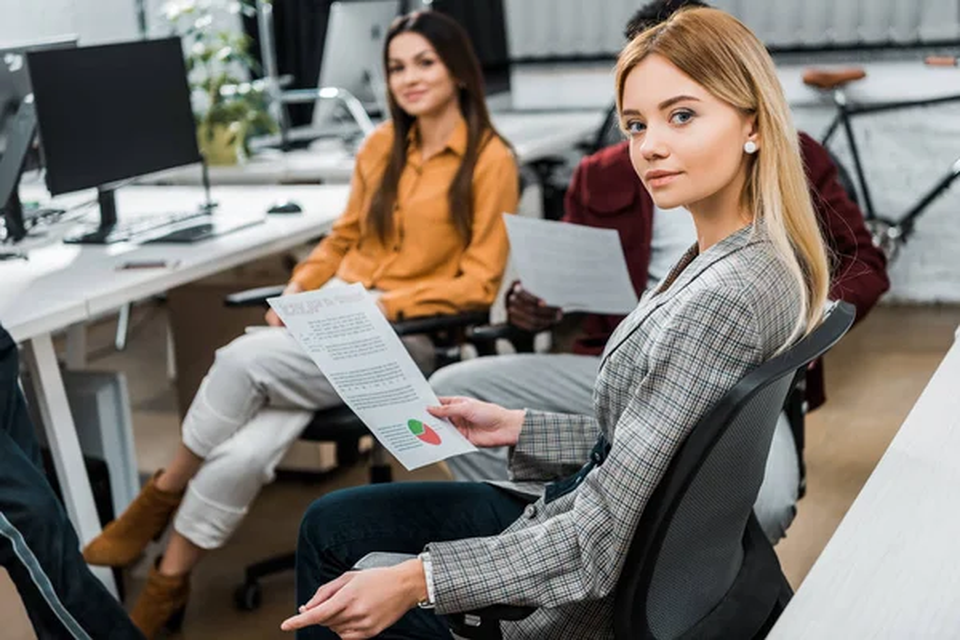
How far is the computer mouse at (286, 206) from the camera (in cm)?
322.3
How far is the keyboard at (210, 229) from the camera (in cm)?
298.0
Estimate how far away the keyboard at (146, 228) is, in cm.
304.1
